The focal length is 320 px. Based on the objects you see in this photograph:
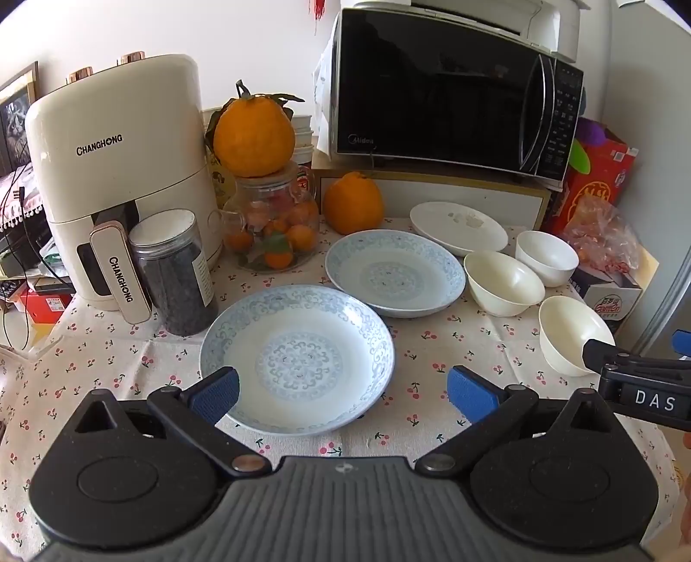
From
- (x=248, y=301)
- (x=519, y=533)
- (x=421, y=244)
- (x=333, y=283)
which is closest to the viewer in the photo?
(x=519, y=533)

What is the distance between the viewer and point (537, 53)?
34.9 centimetres

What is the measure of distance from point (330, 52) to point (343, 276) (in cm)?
34.7

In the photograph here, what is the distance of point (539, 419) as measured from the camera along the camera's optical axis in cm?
7.9

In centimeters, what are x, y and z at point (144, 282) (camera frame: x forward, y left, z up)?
(28.5, 20.4, 1.2)

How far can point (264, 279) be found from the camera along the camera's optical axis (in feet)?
1.315

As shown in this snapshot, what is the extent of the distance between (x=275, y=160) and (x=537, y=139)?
45.7 centimetres

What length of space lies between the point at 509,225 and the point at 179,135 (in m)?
0.598

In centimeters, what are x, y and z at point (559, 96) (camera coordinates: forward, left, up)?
(39.1, -38.6, 34.9)

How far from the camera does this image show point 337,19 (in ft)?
1.107

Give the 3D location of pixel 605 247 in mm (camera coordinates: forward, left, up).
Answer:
(580, -639, 112)

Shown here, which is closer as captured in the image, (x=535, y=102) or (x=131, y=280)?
(x=131, y=280)

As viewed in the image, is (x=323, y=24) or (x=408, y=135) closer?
(x=408, y=135)

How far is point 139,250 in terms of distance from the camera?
0.842ft

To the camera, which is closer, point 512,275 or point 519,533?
point 519,533

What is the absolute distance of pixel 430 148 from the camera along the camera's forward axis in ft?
1.551

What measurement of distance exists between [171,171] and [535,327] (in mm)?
475

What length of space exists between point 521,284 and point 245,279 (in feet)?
1.229

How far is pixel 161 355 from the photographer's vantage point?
301 millimetres

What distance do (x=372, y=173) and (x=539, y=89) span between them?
13.87 inches

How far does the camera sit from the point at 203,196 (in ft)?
1.140

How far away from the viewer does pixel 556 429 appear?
64 millimetres

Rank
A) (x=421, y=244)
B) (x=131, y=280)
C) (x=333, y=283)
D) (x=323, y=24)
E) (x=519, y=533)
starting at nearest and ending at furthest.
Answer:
(x=519, y=533), (x=131, y=280), (x=333, y=283), (x=421, y=244), (x=323, y=24)
